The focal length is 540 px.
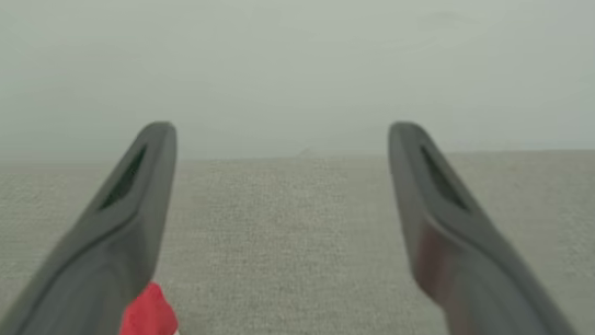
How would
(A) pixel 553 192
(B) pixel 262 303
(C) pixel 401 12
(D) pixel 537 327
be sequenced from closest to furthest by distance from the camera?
1. (D) pixel 537 327
2. (B) pixel 262 303
3. (A) pixel 553 192
4. (C) pixel 401 12

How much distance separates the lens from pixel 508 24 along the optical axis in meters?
0.553

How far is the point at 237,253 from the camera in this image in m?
0.321

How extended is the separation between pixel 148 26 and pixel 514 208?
396 millimetres

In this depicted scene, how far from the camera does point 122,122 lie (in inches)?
23.73

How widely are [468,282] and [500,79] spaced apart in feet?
1.818

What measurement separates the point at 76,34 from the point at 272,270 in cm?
38.8

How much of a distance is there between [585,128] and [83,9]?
572 millimetres

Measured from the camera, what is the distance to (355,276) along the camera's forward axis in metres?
0.304

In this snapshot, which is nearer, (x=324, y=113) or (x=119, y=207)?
(x=119, y=207)

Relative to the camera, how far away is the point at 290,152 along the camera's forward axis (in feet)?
2.042

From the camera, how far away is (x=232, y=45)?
560mm

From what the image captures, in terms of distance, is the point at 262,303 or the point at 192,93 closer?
the point at 262,303

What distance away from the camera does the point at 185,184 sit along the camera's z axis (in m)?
0.398

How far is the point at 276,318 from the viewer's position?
276 mm

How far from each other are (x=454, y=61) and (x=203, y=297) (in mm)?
402

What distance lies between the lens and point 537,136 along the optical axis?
0.617 m

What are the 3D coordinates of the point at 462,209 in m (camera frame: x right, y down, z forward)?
(0.026, 0.006, 0.086)

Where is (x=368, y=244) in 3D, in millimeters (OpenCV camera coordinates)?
(42, 45, 328)

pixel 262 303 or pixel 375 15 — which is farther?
pixel 375 15

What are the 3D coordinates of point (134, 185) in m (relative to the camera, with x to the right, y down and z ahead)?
(-0.028, 0.003, 0.089)

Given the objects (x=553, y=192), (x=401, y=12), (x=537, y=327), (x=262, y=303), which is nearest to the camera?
(x=537, y=327)

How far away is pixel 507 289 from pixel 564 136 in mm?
612
